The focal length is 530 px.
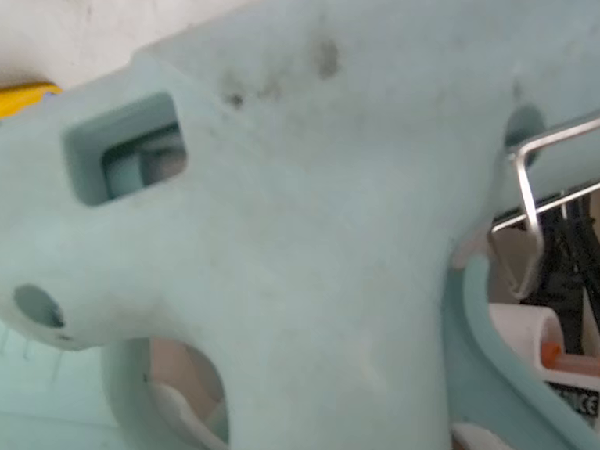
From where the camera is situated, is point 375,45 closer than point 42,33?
Yes

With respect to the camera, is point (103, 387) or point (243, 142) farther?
point (103, 387)

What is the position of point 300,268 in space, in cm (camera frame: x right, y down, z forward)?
(0.0, 0.6, 7.4)

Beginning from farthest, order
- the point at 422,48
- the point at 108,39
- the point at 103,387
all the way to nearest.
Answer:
the point at 108,39 > the point at 103,387 > the point at 422,48

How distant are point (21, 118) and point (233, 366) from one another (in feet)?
0.152

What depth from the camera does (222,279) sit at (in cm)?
7.6

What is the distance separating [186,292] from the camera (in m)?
0.077

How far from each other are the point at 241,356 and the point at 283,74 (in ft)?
0.120

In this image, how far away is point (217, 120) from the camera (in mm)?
73

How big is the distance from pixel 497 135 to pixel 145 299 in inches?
2.14

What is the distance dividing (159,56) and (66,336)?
4.2 centimetres

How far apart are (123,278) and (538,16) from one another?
0.065 metres

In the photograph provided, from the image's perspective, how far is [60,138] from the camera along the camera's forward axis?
7.9 cm

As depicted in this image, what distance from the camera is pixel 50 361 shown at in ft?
0.356

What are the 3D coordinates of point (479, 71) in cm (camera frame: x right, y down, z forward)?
(2.3, -1.8, 7.0)

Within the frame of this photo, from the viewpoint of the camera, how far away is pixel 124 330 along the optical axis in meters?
0.082

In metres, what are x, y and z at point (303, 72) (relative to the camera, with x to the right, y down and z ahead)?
(0.001, -0.018, 0.071)

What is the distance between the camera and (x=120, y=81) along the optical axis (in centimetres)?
7.8

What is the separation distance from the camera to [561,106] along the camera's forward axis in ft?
0.230

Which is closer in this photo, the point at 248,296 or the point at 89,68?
the point at 248,296

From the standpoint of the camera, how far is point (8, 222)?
80mm

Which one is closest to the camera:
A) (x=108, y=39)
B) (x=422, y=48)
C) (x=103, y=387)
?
(x=422, y=48)
